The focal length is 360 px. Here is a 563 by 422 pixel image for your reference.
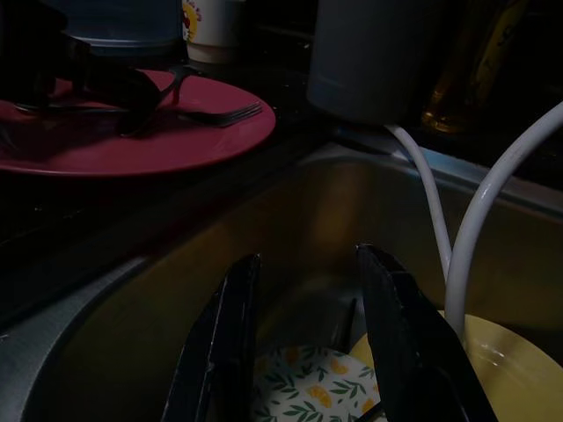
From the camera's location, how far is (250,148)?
0.204m

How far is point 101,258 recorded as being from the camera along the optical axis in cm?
17.8

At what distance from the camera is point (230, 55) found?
471 millimetres

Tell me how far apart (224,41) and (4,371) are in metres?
0.423

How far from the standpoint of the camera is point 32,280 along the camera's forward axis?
153 millimetres

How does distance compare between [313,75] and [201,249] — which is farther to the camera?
[313,75]

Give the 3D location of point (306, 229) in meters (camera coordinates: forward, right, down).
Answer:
(0.346, 0.023, 0.024)

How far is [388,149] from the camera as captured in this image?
354 mm

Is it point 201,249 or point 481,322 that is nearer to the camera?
point 201,249

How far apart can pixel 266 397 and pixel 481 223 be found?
9.04 inches

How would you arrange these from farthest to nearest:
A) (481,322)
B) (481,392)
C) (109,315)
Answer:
(481,322) > (109,315) > (481,392)

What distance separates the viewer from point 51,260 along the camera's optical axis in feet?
0.519

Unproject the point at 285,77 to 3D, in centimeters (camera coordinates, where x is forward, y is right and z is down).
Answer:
(45.1, 0.3, -16.2)

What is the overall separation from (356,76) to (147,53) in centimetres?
29.6

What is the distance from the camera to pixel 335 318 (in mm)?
377

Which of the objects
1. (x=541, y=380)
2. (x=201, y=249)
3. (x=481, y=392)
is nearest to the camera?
(x=481, y=392)

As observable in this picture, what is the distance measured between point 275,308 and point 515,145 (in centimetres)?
25.4

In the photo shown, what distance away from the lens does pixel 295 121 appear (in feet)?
1.037

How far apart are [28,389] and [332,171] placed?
270 mm

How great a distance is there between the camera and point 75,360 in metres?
0.154

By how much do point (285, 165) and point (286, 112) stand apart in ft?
0.202

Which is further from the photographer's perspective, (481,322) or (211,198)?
(481,322)

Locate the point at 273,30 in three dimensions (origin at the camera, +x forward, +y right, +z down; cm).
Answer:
(48.2, -1.3, -23.8)
